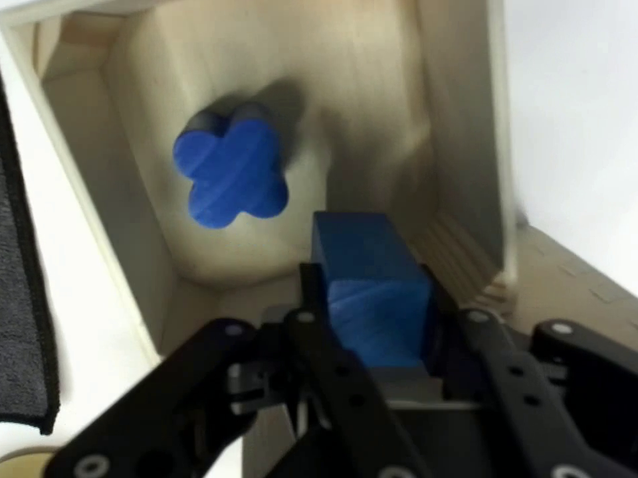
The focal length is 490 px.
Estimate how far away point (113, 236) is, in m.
0.161
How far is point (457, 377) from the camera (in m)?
0.118
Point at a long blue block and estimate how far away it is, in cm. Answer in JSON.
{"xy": [373, 324], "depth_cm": 14.6}
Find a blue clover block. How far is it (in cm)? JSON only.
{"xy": [230, 169], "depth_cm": 16.4}
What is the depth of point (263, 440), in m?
0.159
